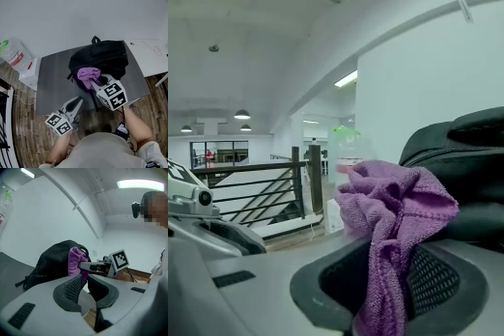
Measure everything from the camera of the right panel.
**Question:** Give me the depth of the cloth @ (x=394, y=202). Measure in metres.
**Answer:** 0.09 metres or so.

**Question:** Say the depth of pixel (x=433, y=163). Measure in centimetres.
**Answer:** 10 centimetres, roughly.

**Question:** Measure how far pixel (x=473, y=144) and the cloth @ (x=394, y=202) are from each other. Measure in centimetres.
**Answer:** I get 8 centimetres.

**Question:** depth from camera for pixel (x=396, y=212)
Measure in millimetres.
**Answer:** About 92 millimetres.

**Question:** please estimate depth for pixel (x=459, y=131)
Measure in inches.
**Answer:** The depth is 4 inches.

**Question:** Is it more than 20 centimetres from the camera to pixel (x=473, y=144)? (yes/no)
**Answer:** No.

